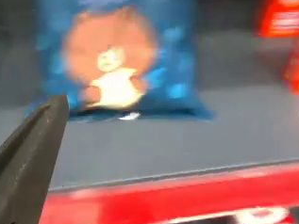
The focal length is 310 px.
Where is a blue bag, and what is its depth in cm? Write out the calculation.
Position in the image: (116, 24)
Edge pixels: (37, 34), (191, 29)
Span in pixels = sqrt((191 - 37)**2 + (34 - 29)**2) = 154 px
Physical span ~ 14.6 cm
Distance = focal length * physical span / span in pixels = 310 * 14.6 / 154 = 29.4 cm
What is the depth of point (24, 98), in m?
0.348
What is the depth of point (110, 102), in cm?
30.4
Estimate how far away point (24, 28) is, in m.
0.449
